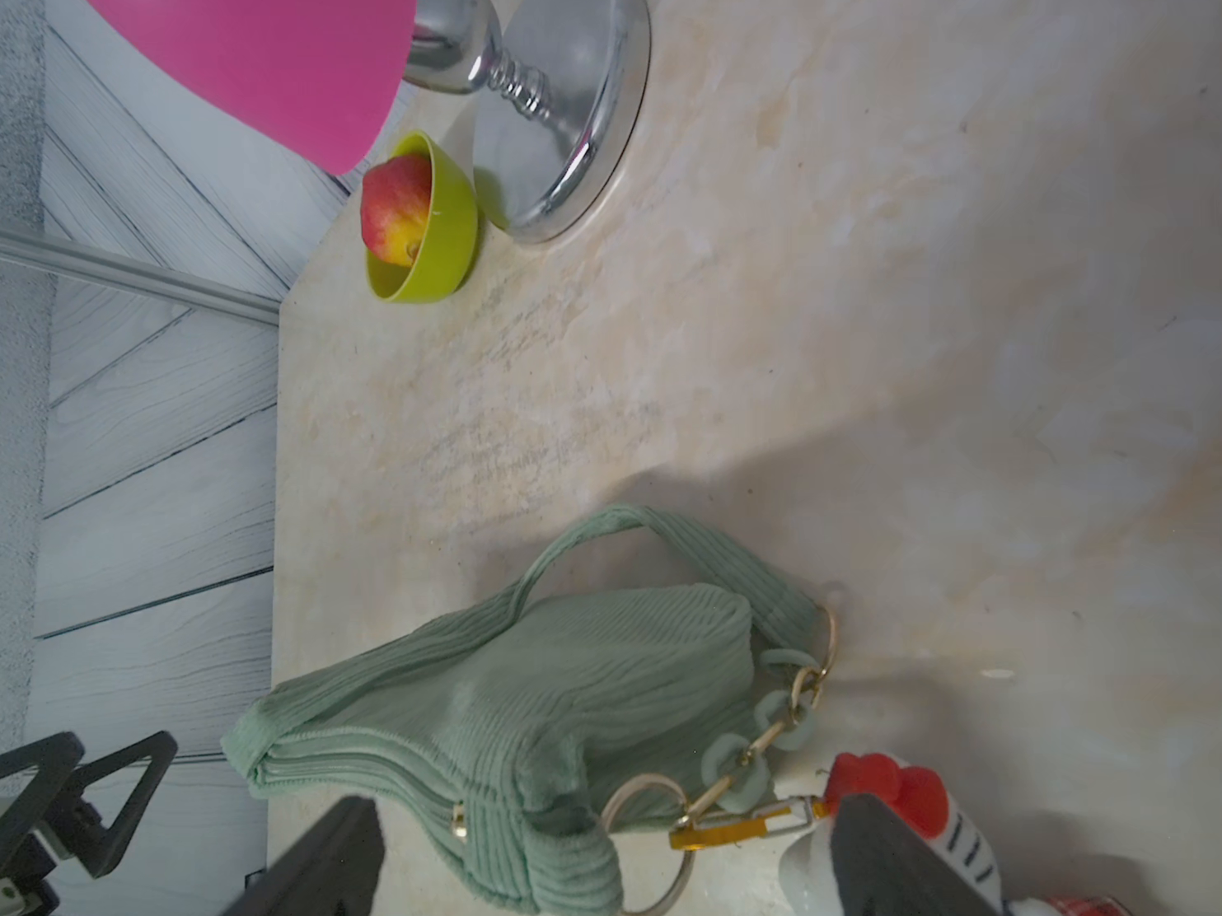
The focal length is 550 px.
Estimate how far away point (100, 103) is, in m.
0.503
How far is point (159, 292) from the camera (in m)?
0.683
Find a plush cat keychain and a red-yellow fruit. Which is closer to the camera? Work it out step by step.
Plush cat keychain: at (918, 798), depth ≈ 15.2 cm
Red-yellow fruit: at (395, 187), depth ≈ 37.5 cm
Comparison: 15.2 < 37.5
Answer: plush cat keychain
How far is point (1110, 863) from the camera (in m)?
0.150
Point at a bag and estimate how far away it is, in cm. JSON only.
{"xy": [494, 719], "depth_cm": 15.6}
